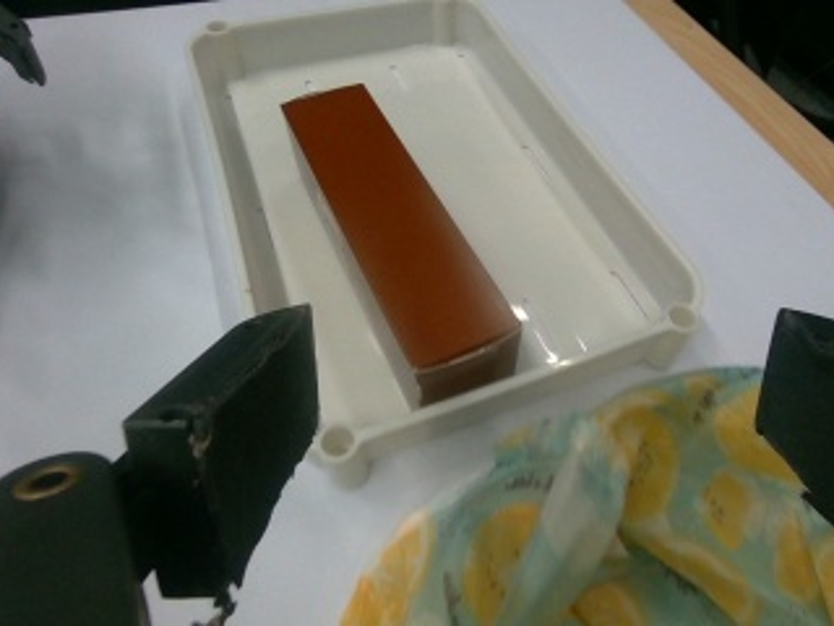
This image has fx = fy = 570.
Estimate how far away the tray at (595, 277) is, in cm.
31.6
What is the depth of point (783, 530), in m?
0.214
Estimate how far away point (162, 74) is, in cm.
40.3
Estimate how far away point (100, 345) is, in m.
0.279
